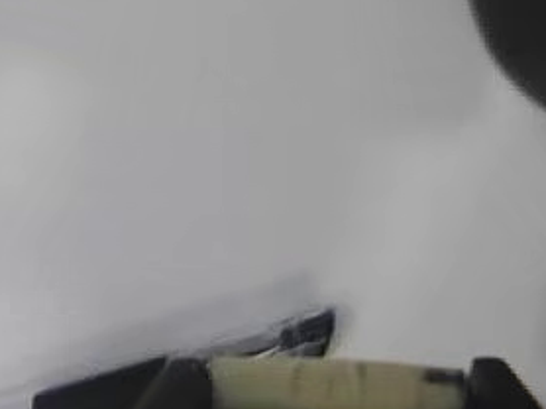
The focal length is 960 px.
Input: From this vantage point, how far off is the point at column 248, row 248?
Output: 23.0 cm
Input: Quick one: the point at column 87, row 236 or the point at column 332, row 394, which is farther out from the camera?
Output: the point at column 87, row 236
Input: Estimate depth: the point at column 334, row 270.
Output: 23.2 cm
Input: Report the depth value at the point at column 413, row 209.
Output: 23.3 cm
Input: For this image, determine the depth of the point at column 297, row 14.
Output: 22.9 cm
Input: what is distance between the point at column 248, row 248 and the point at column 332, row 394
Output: 12.5 cm
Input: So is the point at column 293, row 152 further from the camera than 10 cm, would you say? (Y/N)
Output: Y
